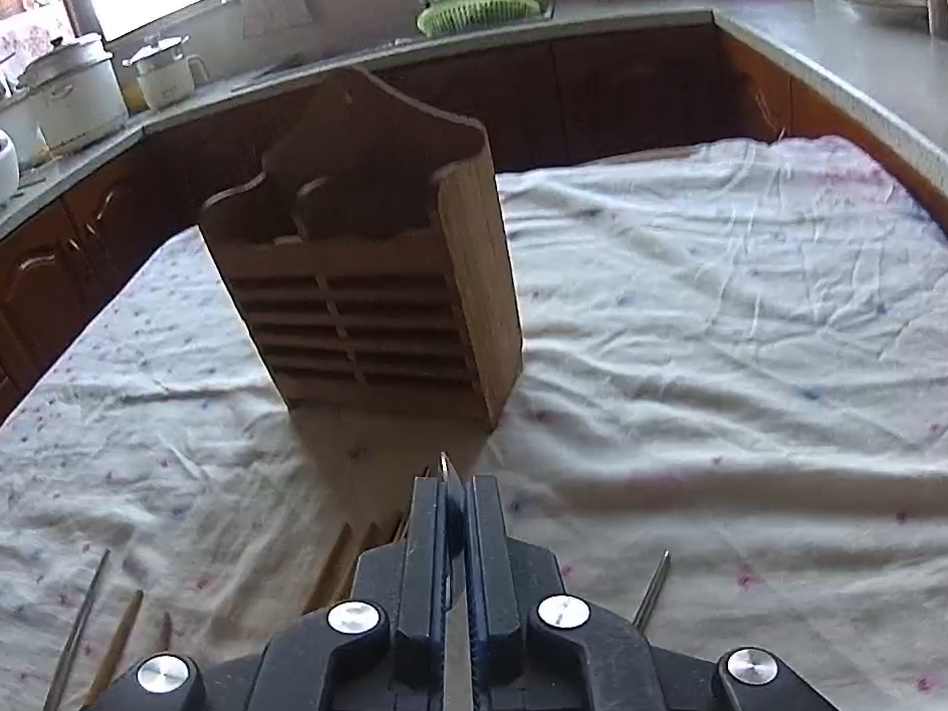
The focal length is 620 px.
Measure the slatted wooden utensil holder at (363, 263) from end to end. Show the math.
Physical span ≈ 18.7 cm
Edge pixels: (325, 78), (386, 410)
Span in the image = √((386 − 325)² + (410 − 78)²) = 338 px
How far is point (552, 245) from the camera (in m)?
0.47
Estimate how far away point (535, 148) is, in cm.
132.0
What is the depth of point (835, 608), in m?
0.19
